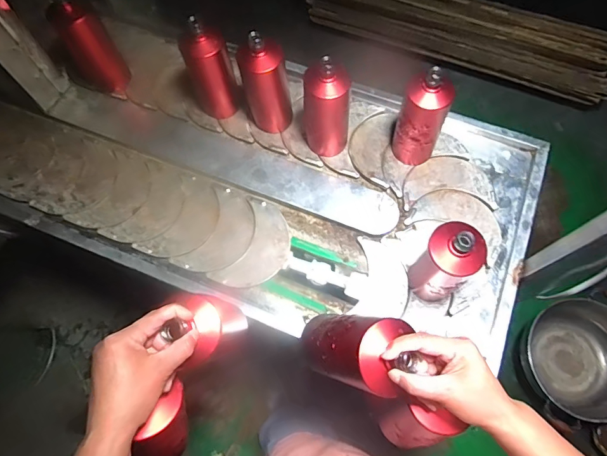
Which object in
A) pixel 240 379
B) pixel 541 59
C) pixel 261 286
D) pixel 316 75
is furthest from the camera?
pixel 541 59

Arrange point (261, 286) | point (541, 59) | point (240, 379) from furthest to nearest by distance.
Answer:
point (541, 59)
point (240, 379)
point (261, 286)

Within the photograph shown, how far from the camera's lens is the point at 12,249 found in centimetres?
133.3

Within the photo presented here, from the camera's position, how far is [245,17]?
6.027ft

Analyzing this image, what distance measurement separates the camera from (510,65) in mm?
1549

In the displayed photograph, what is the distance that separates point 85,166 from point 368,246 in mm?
589

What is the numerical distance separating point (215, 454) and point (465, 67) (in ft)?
5.386

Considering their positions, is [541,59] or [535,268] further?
[541,59]

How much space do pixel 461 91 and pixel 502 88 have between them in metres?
0.159

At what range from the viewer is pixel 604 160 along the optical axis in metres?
1.508

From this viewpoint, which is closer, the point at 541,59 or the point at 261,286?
the point at 261,286

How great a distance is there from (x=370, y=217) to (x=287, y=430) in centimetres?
54.4

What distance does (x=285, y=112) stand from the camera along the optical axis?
850 millimetres

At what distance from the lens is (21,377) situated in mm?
1304

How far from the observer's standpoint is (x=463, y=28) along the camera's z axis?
1.533 m

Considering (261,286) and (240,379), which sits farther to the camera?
(240,379)

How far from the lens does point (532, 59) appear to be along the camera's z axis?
1494 millimetres

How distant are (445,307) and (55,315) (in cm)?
127.7

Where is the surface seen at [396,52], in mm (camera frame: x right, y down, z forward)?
(389, -734, 1739)

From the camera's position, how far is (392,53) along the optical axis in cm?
174.7

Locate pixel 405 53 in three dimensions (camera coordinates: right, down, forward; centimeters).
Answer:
(42.6, -72.4, 172.5)

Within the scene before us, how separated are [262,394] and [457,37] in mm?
1459

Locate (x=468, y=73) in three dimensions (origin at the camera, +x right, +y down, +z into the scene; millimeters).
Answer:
(665, -622, 1658)
